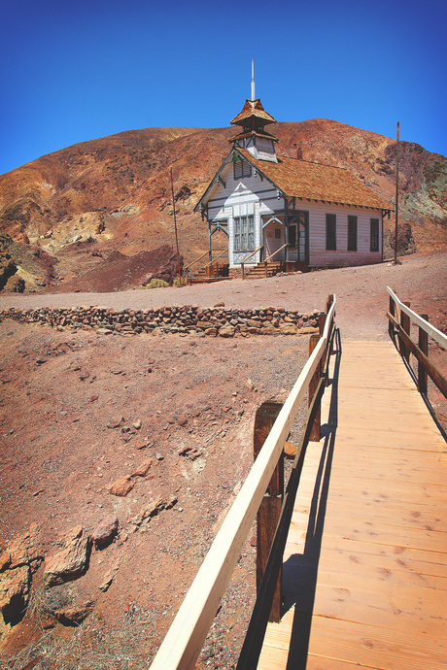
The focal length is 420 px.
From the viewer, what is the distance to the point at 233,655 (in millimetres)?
3809

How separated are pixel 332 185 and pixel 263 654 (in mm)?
27842

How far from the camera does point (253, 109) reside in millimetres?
26031

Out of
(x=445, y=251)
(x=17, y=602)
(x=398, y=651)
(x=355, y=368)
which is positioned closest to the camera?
(x=398, y=651)

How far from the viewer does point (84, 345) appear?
504 inches

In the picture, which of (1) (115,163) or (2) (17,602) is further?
(1) (115,163)

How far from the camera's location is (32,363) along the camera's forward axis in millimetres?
12594

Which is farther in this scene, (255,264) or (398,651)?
(255,264)

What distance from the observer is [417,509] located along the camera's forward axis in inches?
131

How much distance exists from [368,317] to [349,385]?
6.78 meters

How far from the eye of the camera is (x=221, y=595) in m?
1.23

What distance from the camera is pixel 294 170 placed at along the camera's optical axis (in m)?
26.4

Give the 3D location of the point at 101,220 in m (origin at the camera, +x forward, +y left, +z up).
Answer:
(46.75, 13.69, 12.81)

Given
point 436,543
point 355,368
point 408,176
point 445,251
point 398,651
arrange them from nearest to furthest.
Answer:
point 398,651 → point 436,543 → point 355,368 → point 445,251 → point 408,176

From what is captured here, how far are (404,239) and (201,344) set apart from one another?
31.2 m

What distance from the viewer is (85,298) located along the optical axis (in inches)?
802

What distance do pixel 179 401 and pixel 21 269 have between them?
2485cm

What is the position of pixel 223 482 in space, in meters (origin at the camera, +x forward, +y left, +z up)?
(6.44, -0.01, -2.28)

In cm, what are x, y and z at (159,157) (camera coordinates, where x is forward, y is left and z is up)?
(7125, 1089, 3033)

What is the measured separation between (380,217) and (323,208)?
241 inches

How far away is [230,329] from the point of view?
1148cm

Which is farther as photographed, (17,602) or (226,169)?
(226,169)

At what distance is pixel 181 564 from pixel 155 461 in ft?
7.38
